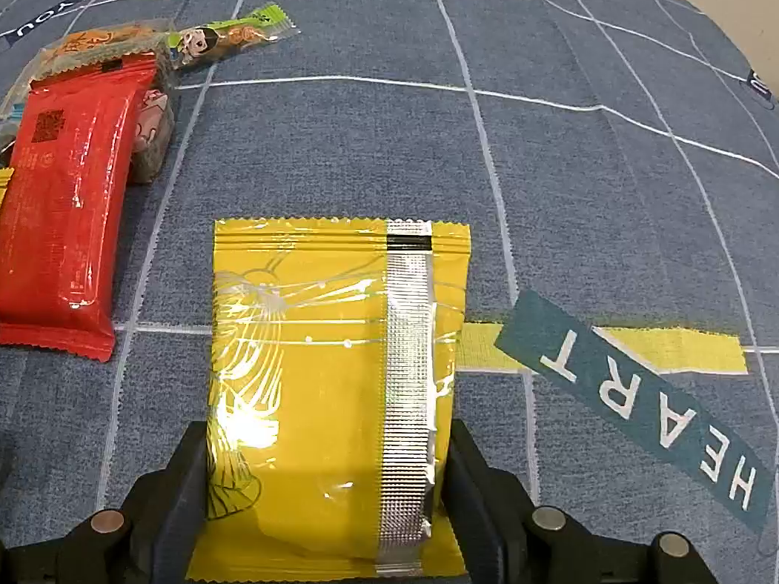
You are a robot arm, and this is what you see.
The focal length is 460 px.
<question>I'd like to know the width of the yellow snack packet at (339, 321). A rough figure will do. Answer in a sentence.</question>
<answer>I'd put it at 60 millimeters.</answer>
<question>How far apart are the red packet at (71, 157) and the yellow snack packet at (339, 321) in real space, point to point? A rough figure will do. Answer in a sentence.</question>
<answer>It comes to 110 millimeters.</answer>
